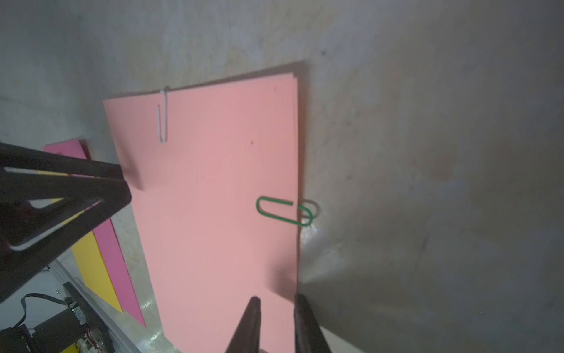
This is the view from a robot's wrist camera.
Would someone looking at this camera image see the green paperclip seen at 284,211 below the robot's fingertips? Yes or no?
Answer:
No
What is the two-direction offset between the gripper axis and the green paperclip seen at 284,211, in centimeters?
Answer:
Right 0.2 centimeters / up 4.4 centimeters
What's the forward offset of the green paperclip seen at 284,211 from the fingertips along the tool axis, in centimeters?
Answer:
About 0.5 centimeters
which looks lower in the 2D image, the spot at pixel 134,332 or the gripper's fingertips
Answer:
The spot at pixel 134,332
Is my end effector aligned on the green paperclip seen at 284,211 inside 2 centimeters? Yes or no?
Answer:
No
